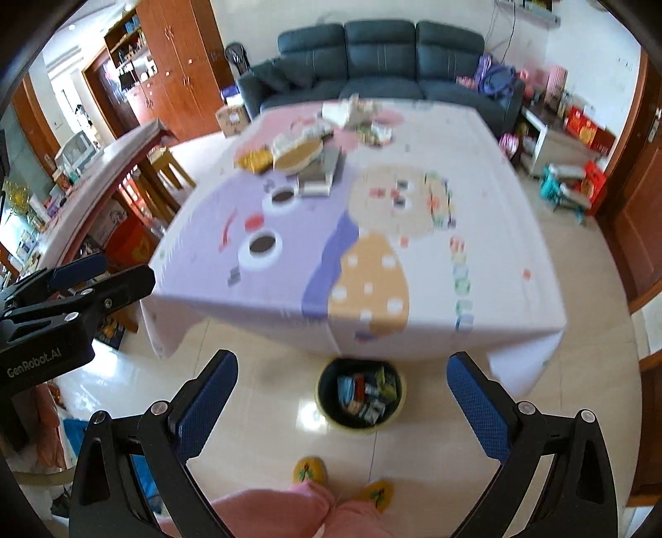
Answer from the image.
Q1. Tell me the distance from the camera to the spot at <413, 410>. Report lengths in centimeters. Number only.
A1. 79.1

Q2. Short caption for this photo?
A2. Gripper facing a cartoon-covered table

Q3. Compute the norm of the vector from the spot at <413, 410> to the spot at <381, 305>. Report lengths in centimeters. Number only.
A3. 69.5

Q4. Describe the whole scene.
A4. A home interior is seen from above a black gripper with blue pads. A table with a cartoon-printed cloth stands in the middle, with a few items piled near its far end and a dark sofa behind it. Wooden cabinets and doors surround the glossy tiled floor.

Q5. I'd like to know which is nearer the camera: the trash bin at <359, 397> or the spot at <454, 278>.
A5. spot at <454, 278>

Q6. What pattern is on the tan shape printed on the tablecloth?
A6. It has pale polka dots.

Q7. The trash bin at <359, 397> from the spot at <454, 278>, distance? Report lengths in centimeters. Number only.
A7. 59.7

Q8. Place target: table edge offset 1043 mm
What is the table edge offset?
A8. 1043 mm

